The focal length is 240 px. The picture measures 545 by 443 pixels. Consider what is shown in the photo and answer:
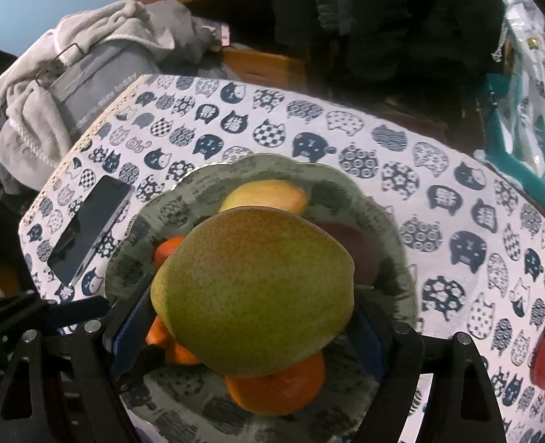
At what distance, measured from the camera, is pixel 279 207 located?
17.1 cm

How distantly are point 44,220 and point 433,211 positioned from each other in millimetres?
519

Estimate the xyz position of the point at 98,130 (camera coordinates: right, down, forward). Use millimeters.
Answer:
(-303, -160, 328)

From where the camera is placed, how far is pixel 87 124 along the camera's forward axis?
342mm

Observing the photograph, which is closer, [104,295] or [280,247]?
[280,247]

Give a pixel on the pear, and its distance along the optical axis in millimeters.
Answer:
(254, 293), 71 millimeters

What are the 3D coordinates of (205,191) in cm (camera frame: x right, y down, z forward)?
(-6.9, -3.1, 24.7)

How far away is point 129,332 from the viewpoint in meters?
0.07

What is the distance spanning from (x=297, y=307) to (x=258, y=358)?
2.2cm

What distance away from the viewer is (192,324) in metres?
0.07

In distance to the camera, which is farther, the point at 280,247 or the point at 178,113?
the point at 178,113

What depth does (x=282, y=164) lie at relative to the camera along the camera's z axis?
210mm

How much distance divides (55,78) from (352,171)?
2.030 ft

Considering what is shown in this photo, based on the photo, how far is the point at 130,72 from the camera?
35.9cm

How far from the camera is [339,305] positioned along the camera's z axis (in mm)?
81

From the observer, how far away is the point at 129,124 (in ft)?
1.06

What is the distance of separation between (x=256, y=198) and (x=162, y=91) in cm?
31.4

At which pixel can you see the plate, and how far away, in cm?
[396,241], 15.3 cm

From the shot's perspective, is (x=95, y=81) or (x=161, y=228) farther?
(x=95, y=81)
